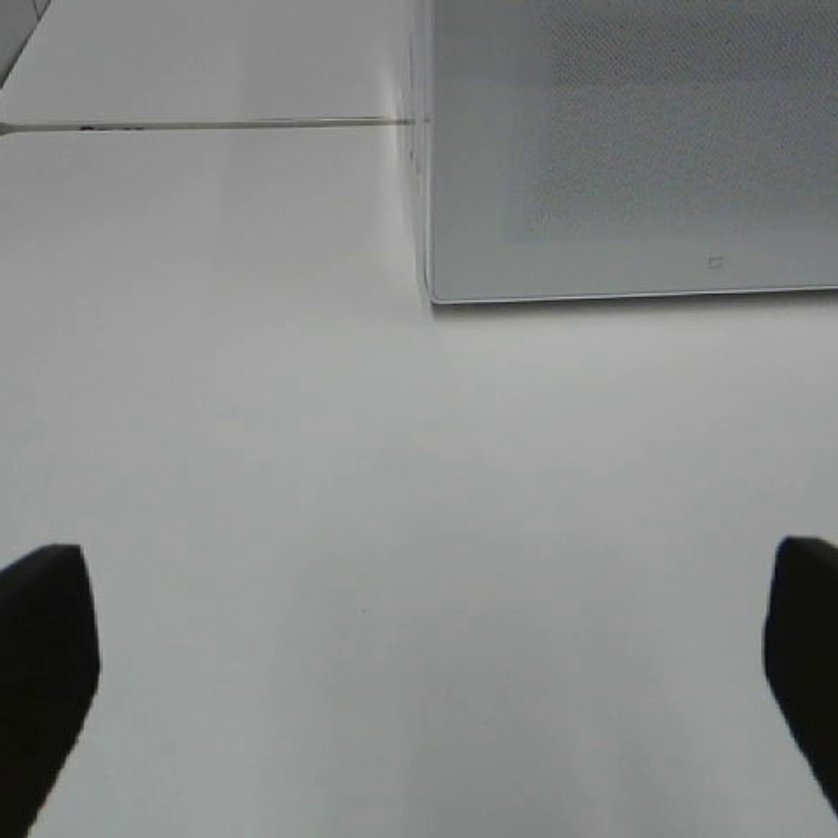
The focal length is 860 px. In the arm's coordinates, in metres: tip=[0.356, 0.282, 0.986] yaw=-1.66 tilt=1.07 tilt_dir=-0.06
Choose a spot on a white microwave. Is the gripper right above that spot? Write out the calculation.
White microwave: at (702, 157)
Spot straight below the gripper: below the picture
Gap right in the picture ≈ 0.131 m
Gap up in the picture ≈ 0.320 m
Picture right, in the arm's axes = (cos(yaw), sin(yaw)) = (cos(-1.66), sin(-1.66)) = (-0.089, -0.996)
Picture up, in the arm's axes = (-sin(yaw), cos(yaw)) = (0.996, -0.089)
Move = gap right × picture right + gap up × picture up = 0.131 × (-0.089, -0.996) + 0.320 × (0.996, -0.089) = (0.307, -0.159) m
Target = tip + move = (0.356, 0.282) + (0.307, -0.159) = (0.663, 0.123) m
Distance to move = √(0.307² + (-0.159)²) = 0.346 m
Lined up (within 0.02 m)? 0.346 ≥ 0.02, so no
